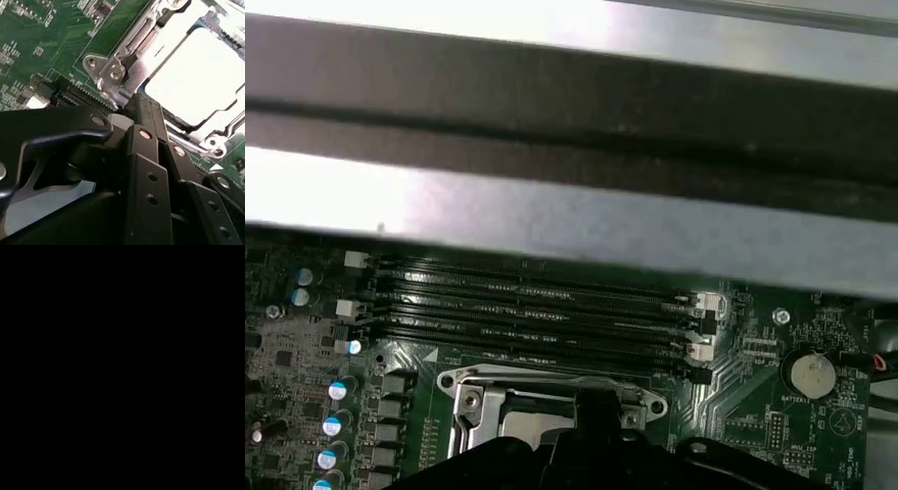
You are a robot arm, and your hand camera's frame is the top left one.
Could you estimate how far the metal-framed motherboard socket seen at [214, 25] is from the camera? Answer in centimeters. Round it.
~15 cm.
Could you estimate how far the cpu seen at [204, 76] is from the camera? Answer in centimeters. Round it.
~16 cm.
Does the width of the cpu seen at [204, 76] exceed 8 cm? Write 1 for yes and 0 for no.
0
